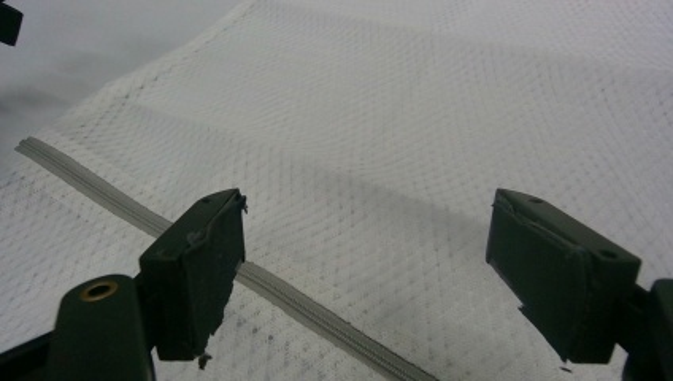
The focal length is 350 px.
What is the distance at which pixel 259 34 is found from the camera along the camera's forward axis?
29.9 centimetres

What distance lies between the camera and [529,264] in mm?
80

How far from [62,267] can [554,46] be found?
34.8 centimetres

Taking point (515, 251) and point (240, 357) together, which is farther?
point (240, 357)

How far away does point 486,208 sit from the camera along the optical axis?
0.589 ft

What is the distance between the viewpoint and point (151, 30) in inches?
12.34

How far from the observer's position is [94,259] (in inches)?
6.85

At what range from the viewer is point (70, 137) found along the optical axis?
0.757 feet

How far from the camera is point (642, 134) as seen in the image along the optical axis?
0.203 metres

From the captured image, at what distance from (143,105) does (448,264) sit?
23.0 cm

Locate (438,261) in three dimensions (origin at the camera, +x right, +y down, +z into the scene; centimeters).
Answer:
(4.9, 3.4, 16.4)

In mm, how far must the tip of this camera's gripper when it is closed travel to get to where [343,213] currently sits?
71

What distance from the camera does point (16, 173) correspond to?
0.696 feet

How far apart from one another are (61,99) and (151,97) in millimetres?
72

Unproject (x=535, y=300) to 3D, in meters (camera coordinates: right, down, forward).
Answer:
(0.046, 0.026, 0.079)

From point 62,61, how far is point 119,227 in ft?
0.671

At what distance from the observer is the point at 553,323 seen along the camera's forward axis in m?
0.074

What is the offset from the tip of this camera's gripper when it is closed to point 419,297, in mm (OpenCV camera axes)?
(29, 41, 41)

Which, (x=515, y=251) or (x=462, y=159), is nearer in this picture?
(x=515, y=251)

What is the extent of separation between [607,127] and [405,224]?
145 mm

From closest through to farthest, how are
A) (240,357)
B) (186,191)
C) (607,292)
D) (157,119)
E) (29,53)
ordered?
(607,292)
(240,357)
(186,191)
(157,119)
(29,53)

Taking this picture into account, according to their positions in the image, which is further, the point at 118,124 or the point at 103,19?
the point at 103,19

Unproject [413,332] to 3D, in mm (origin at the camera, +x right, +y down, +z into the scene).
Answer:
(33, 60, 144)

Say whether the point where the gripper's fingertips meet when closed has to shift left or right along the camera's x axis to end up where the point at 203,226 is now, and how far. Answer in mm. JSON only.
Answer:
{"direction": "left", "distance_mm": 39}

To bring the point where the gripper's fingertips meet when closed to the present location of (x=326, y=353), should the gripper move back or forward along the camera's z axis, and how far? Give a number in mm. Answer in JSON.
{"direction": "forward", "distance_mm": 28}

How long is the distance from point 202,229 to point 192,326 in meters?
0.020

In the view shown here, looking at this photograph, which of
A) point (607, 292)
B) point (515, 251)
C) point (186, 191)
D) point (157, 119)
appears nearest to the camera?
point (607, 292)
